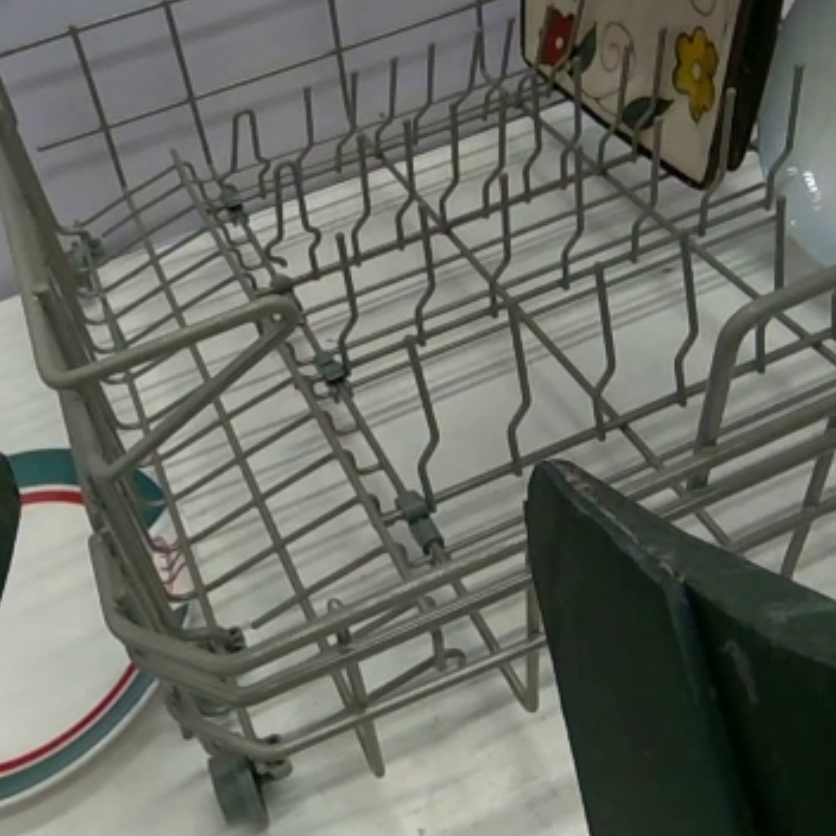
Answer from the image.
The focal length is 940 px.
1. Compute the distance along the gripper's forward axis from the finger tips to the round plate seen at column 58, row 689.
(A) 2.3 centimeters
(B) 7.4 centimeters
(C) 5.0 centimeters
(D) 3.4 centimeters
B
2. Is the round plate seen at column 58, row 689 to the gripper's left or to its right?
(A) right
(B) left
B
